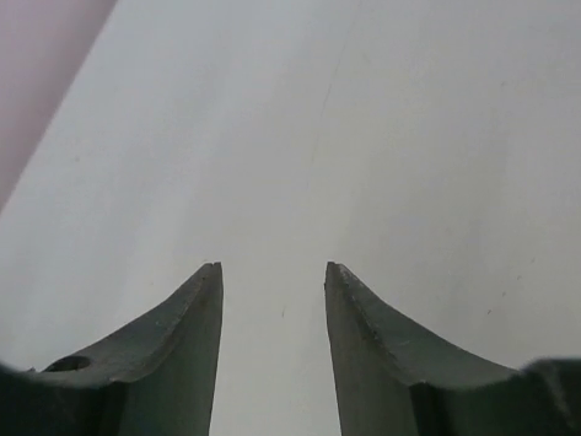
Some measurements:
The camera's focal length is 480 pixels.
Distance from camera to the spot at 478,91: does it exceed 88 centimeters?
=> No
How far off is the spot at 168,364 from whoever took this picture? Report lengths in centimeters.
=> 7.6 centimeters, roughly.
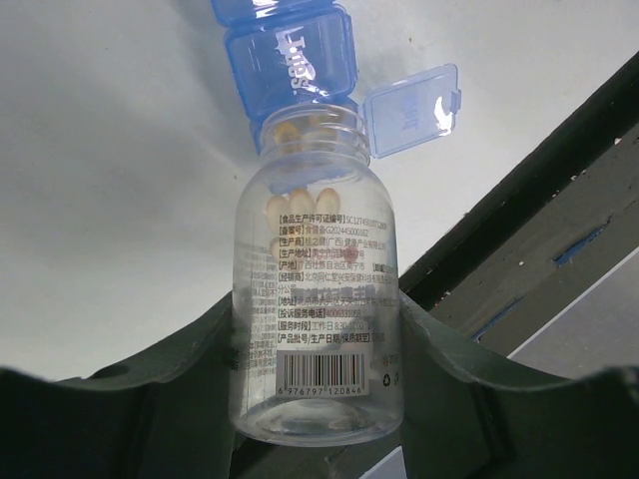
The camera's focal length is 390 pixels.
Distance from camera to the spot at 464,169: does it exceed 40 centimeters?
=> No
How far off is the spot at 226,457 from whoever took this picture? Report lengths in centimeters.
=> 10.8 centimeters, roughly.
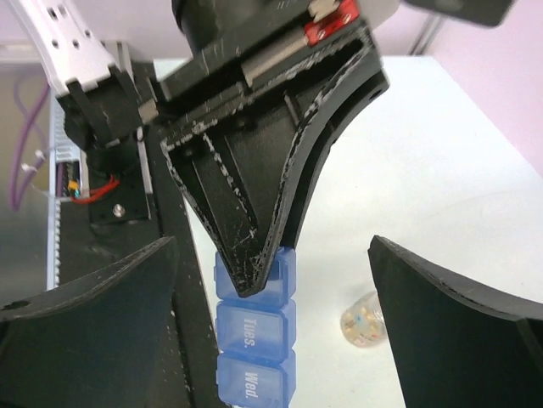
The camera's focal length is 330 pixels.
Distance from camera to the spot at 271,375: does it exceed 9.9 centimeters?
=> Yes
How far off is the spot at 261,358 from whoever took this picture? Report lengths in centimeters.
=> 16.8 centimeters, roughly.
